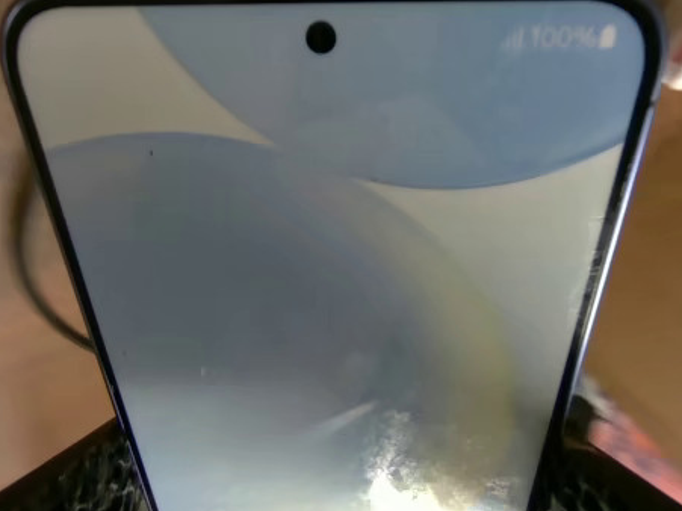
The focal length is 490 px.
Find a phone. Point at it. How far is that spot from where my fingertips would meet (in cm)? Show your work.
Where the fingertips would meet: pixel (342, 445), depth ≈ 9.5 cm
Phone: pixel (337, 170), depth ≈ 6.6 cm
Ahead = object depth - fingertip depth = 6.6 - 9.5 = -2.9 cm
Right of the fingertips ≈ 0.0 cm
Down from the fingertips ≈ -4.7 cm
Total distance = √(ahead² + right² + down²) = √((-2.9)² + 0.0² + (-4.7)²) = 5.5 cm
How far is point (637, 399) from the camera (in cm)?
82.6
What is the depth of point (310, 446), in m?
0.091
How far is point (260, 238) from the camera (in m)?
0.071
